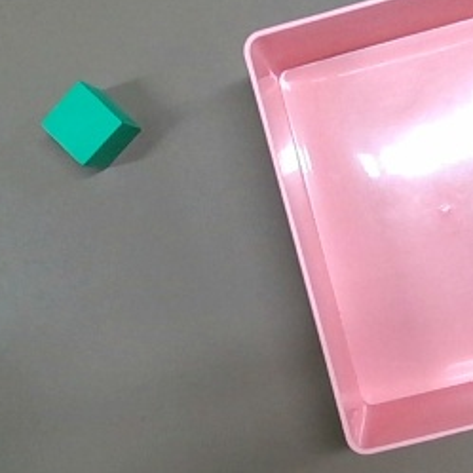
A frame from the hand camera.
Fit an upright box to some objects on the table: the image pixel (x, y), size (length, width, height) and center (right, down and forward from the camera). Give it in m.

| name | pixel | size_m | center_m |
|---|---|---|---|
| green cube | [86, 122] | [0.055, 0.053, 0.050] | [-0.114, -0.091, 0.642] |

